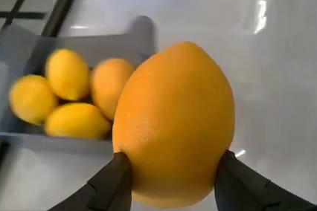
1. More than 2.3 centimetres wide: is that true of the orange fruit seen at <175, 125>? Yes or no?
yes
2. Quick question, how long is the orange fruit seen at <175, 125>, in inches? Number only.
2.9
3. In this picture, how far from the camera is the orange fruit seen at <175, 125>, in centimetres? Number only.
9.2
